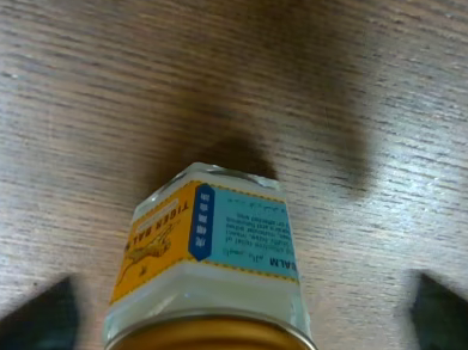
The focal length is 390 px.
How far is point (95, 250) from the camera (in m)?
0.114
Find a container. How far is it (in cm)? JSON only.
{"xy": [206, 313], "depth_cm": 6.2}
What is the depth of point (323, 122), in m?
0.091
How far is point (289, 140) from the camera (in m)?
0.094
